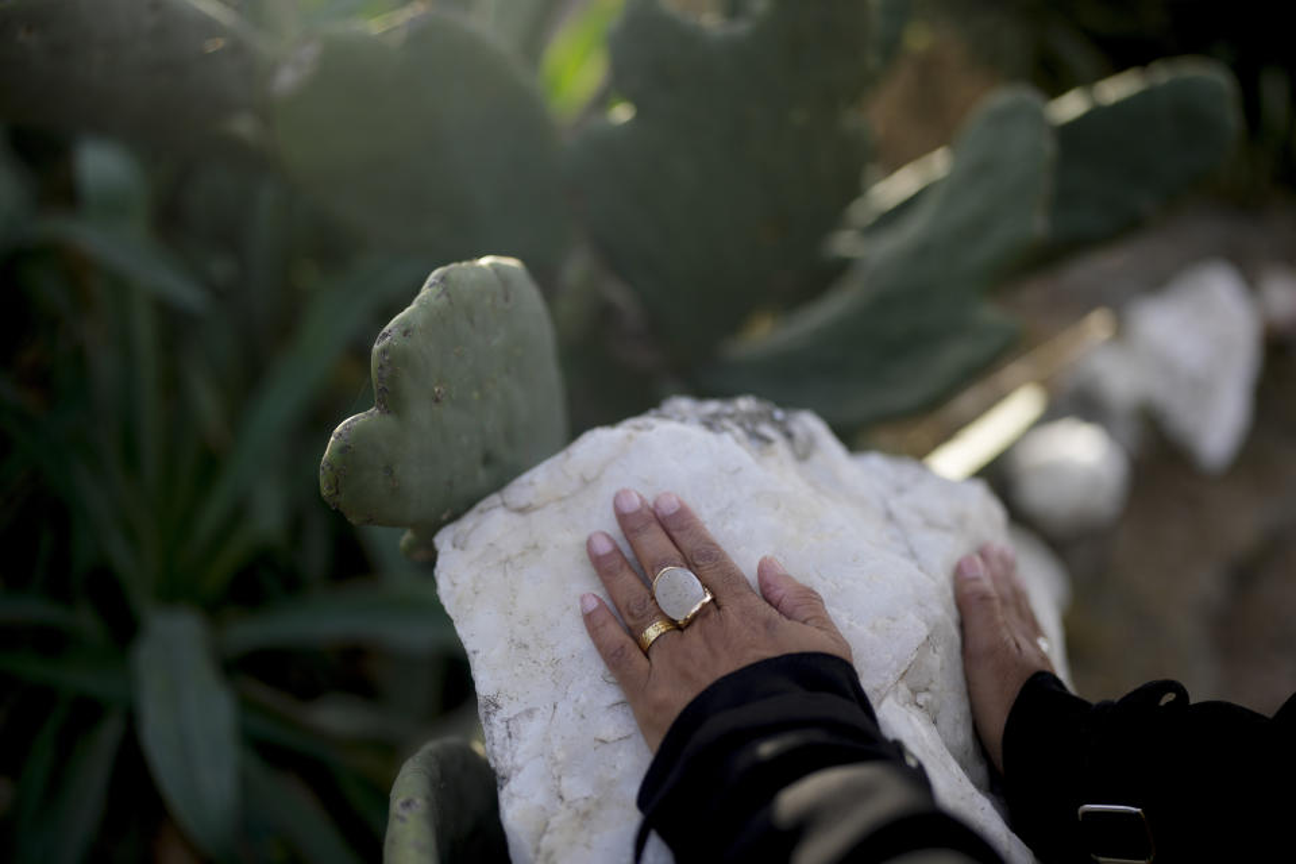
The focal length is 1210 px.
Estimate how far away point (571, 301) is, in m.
0.956
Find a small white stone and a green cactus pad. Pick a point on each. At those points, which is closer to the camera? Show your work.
Small white stone: at (1068, 477), depth ≈ 115.1 cm
Green cactus pad: at (913, 286), depth ≈ 83.0 cm
Comparison: 83.0 < 115.1
Closer to the camera: green cactus pad
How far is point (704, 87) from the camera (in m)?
0.818
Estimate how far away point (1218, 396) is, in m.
1.489
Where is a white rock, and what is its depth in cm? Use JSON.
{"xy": [1200, 359], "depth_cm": 148.2}
